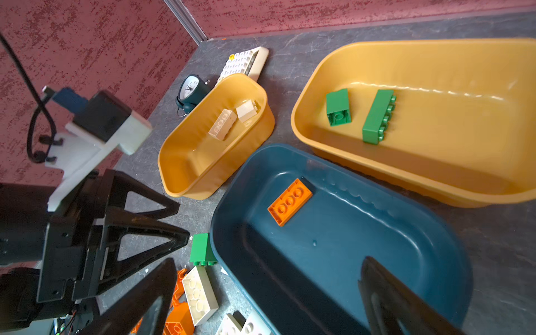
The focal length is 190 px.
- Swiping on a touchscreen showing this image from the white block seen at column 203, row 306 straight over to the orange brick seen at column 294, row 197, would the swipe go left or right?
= right
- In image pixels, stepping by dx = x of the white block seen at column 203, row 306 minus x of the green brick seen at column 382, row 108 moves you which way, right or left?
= left
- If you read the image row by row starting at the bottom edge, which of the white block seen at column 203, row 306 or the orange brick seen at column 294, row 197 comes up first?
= the white block
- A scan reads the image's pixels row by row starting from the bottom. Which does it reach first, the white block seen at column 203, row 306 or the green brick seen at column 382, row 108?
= the white block
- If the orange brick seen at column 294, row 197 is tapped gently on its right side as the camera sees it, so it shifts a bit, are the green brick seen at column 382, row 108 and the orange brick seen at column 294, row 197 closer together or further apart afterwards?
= further apart
